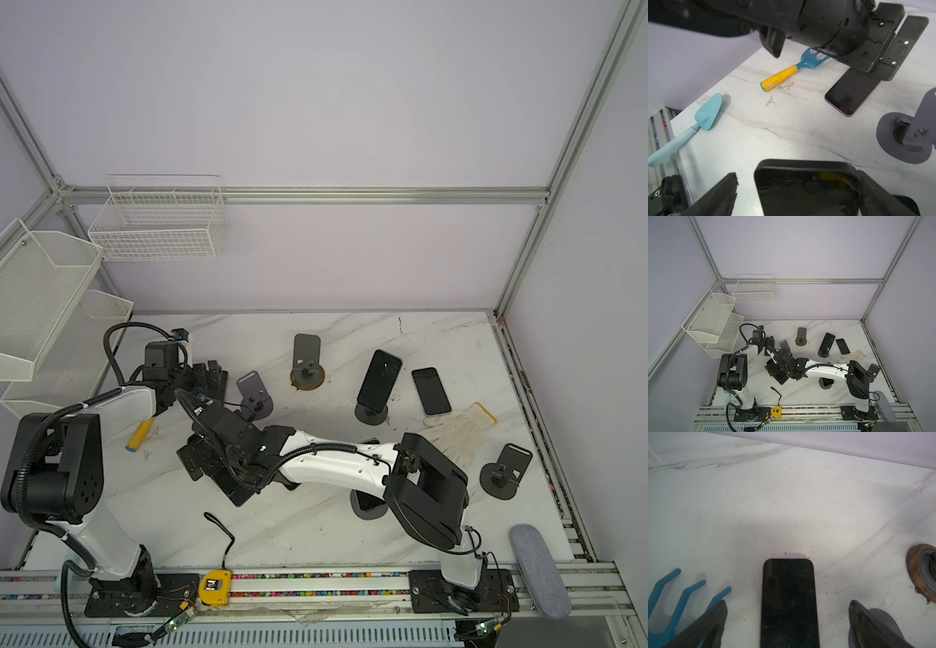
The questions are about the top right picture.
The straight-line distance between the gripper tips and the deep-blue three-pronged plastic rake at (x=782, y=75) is twenty-five centimetres.
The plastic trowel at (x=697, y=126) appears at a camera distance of thirty-one centimetres.
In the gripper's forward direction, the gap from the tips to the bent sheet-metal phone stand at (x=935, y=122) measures seven centimetres.
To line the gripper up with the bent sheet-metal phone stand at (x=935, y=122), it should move seventeen centimetres right and zero centimetres up.
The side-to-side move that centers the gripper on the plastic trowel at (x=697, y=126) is twenty-four centimetres left.
